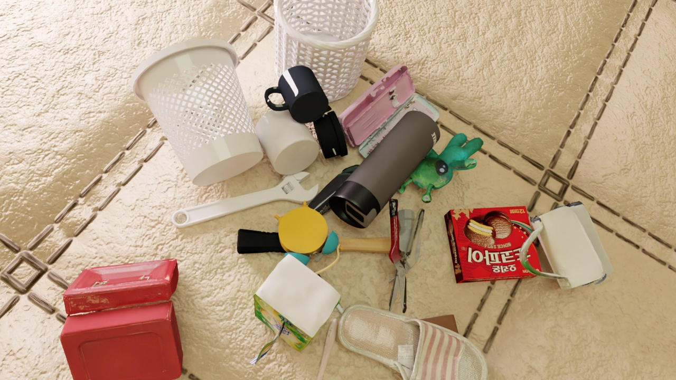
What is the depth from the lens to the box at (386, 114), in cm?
98.6
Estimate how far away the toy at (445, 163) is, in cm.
94.8
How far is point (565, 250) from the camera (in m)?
0.844
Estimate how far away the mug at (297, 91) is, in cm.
86.9
